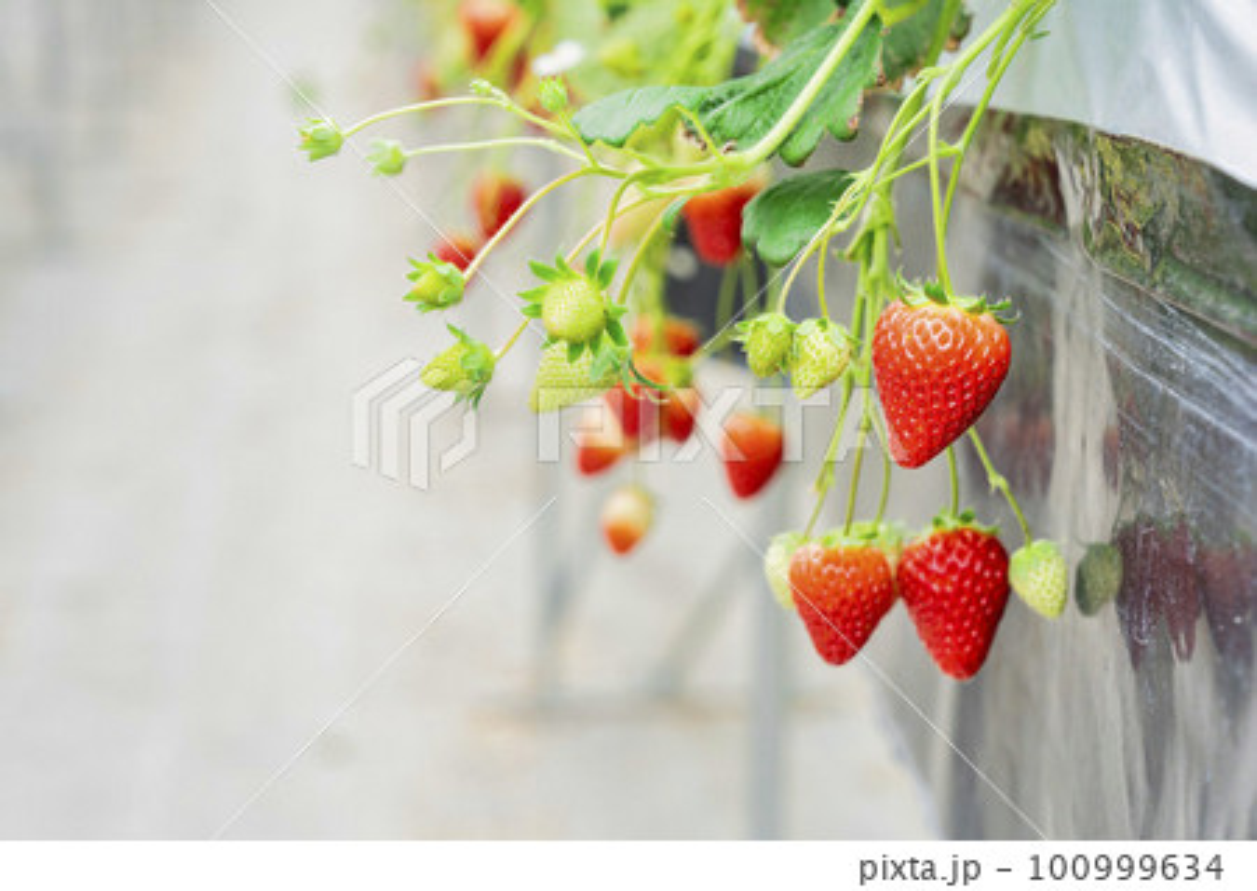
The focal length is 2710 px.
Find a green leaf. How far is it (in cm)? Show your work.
Position in the image: (755, 99)
Endpoints: (579, 129), (875, 76)
Apparent span = sqrt((875 - 579)^2 + (129 - 76)^2) = 301 px
Actual span: about 7.8 cm
Distance = focal length * actual span / apparent span = 2710 * 7.8 / 301 = 70.2 cm
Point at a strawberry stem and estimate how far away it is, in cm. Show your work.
Position in the image: (493, 146)
Endpoints: (406, 152), (576, 152)
Apparent span = 576 - 406 = 170 px
Actual span: about 4.1 cm
Distance = focal length * actual span / apparent span = 2710 * 4.1 / 170 = 65.4 cm
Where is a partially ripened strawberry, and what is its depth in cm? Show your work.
Position in the image: (937, 372)
Endpoints: (909, 465), (956, 303)
Apparent span = sqrt((956 - 909)^2 + (465 - 303)^2) = 169 px
Actual span: about 4.1 cm
Distance = focal length * actual span / apparent span = 2710 * 4.1 / 169 = 65.7 cm
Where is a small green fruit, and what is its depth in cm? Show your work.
Position in the image: (817, 356)
Endpoints: (803, 398), (831, 322)
Apparent span = sqrt((831 - 803)^2 + (398 - 322)^2) = 81 px
Actual span: about 1.9 cm
Distance = focal length * actual span / apparent span = 2710 * 1.9 / 81 = 63.6 cm
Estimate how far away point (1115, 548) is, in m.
0.69
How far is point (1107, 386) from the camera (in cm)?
69.1
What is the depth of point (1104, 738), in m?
0.72
